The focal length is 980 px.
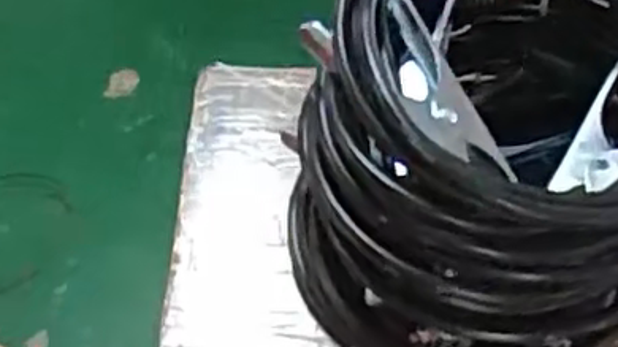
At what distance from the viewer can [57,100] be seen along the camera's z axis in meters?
1.633

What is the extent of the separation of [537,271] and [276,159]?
0.760ft

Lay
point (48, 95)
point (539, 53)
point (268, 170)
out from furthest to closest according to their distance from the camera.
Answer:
point (48, 95), point (268, 170), point (539, 53)

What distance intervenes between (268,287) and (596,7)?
24.2 cm

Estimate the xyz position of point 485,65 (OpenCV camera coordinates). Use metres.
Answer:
(0.103, -0.063, 0.570)

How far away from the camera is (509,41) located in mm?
561

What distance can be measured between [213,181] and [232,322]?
9.9 cm

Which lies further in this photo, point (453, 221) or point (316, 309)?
point (316, 309)

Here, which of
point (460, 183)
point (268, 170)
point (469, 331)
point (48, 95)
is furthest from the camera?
point (48, 95)

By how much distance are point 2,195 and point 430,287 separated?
1290 millimetres

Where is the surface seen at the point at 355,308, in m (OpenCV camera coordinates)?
(0.026, 0.074, 0.546)

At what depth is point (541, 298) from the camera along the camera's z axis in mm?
447

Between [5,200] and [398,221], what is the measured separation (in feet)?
4.227

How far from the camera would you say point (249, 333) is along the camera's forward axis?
0.556 m

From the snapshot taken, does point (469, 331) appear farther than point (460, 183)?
Yes

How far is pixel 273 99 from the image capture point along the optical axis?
0.649 metres

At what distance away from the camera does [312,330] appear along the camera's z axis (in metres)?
0.557

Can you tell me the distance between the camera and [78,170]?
1609 mm

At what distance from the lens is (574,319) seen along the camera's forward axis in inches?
18.28

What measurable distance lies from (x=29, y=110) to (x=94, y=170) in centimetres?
15.7

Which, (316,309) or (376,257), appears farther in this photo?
(316,309)

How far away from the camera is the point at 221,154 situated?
0.630 metres

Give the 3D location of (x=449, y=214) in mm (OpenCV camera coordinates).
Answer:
(62, 18, 432)
